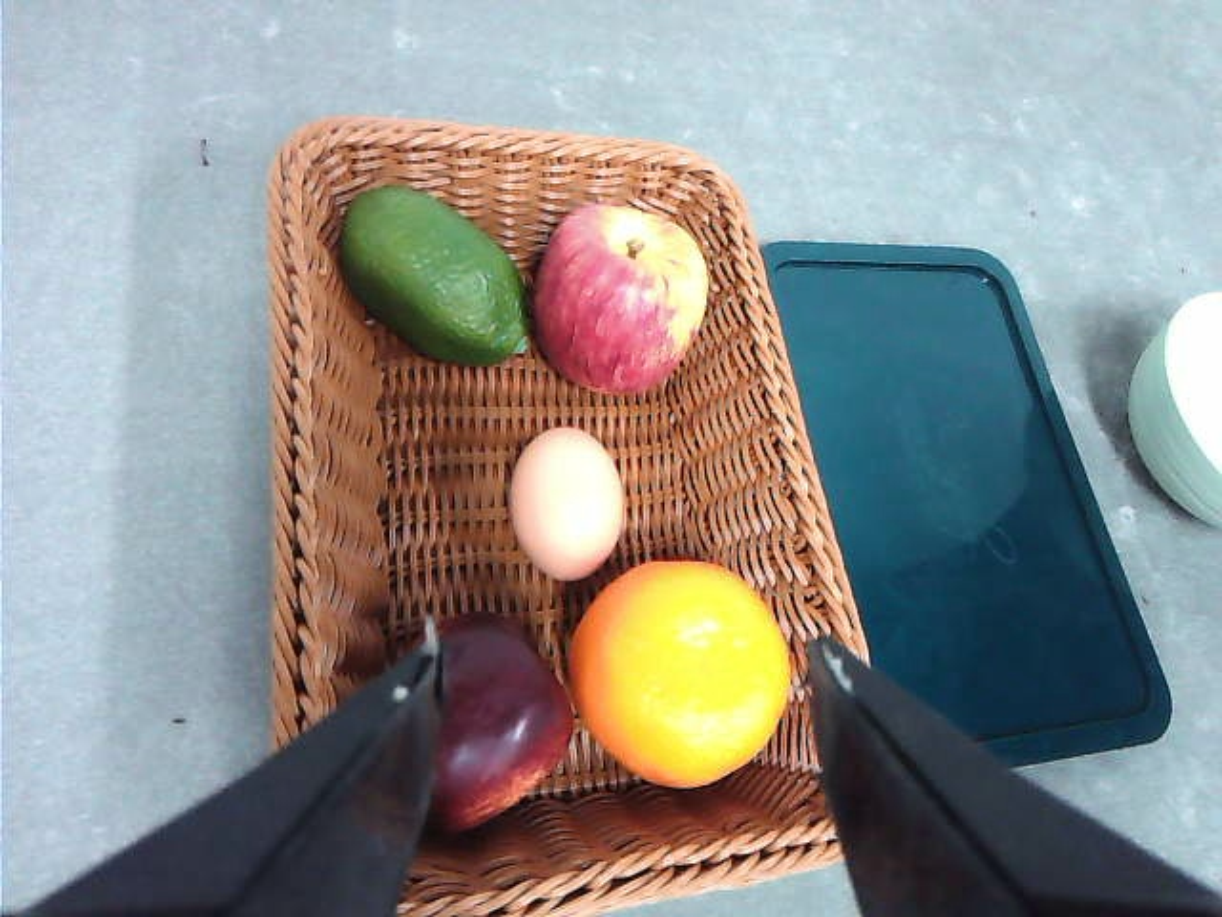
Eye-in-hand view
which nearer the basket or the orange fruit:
orange fruit
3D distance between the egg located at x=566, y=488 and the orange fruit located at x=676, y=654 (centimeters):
7.7
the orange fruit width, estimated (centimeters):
7.4
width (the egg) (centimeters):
4.3
